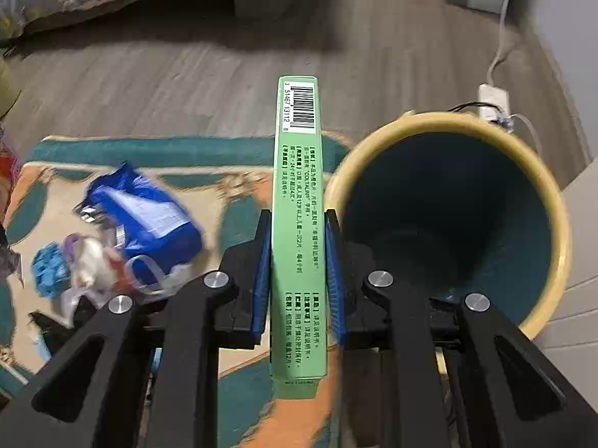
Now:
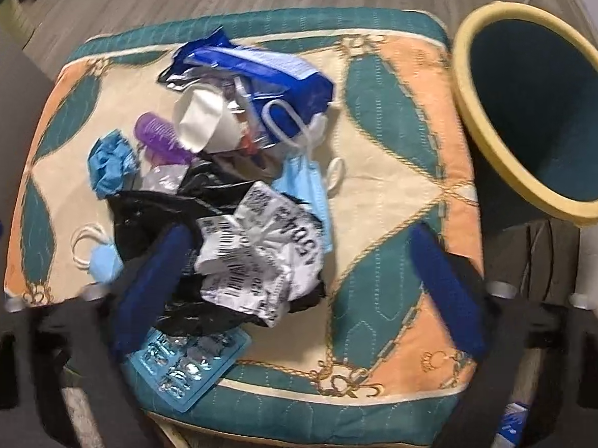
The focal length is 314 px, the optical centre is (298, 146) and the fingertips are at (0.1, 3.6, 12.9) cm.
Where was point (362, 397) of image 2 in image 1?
out of view
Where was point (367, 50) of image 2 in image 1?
[244, 191]
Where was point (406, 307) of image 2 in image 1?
[246, 425]
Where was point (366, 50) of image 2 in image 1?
[243, 190]
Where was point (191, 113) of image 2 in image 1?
[85, 255]
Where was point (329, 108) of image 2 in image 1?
[203, 249]
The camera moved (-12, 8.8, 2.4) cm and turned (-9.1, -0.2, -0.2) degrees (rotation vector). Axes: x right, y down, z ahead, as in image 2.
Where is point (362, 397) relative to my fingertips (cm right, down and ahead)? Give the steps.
In image 1: out of view, so can't triangulate
Depth by eye ≈ 16.3 cm
Right of the camera ≈ 4.5 cm
Down from the camera ≈ 17.5 cm
Offset = (right, down, depth) − fingertips = (4.5, 17.5, 16.3) − (0.1, 3.6, 12.9) = (4.4, 13.9, 3.4) cm
Would the fingertips close on that exact spot? no
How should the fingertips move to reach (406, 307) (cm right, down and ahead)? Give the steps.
In image 1: (246, 425)
Lens distortion: too large to triangulate
Depth by eye ≈ 19.4 cm
Right of the camera ≈ 7.8 cm
Down from the camera ≈ 11.6 cm
Offset = (right, down, depth) − fingertips = (7.8, 11.6, 19.4) − (0.1, 3.6, 12.9) = (7.7, 8.0, 6.5) cm
Would the fingertips close on that exact spot? no
